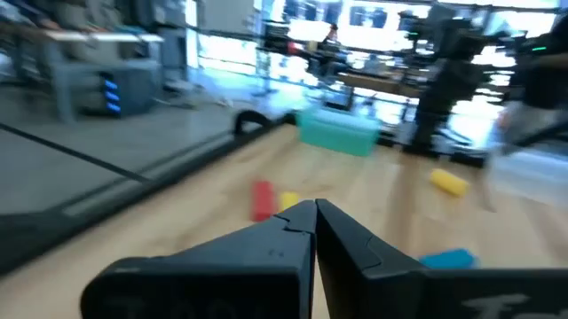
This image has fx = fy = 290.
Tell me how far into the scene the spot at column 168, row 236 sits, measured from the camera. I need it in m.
Approx. 0.35 metres
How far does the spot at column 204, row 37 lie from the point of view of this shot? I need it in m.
Approx. 4.40 metres
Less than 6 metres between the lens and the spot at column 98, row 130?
Yes
